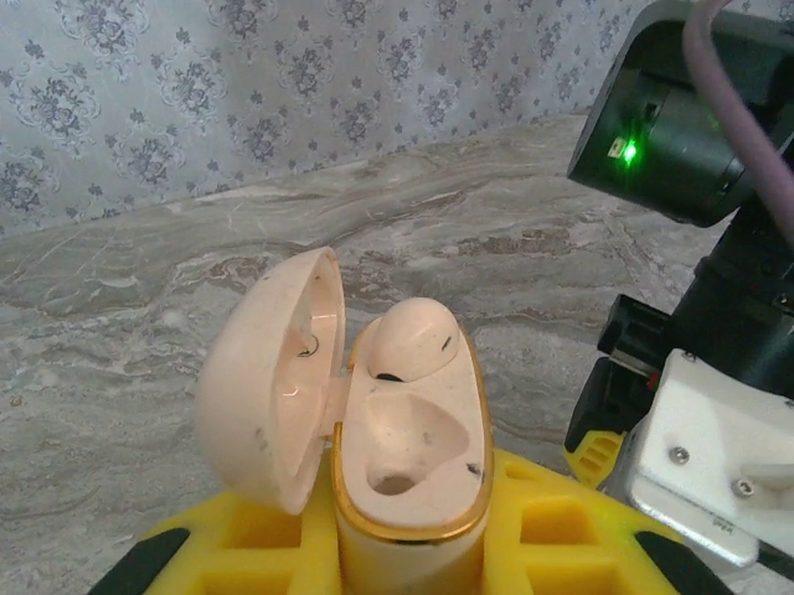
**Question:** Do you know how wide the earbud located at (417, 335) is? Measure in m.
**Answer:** 0.014 metres

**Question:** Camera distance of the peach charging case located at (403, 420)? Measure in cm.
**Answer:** 7.3 centimetres

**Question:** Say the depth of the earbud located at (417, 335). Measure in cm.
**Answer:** 8.1 centimetres

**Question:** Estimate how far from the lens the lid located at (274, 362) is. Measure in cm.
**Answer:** 5.9 centimetres

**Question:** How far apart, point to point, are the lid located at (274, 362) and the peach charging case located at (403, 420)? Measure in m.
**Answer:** 0.024 metres

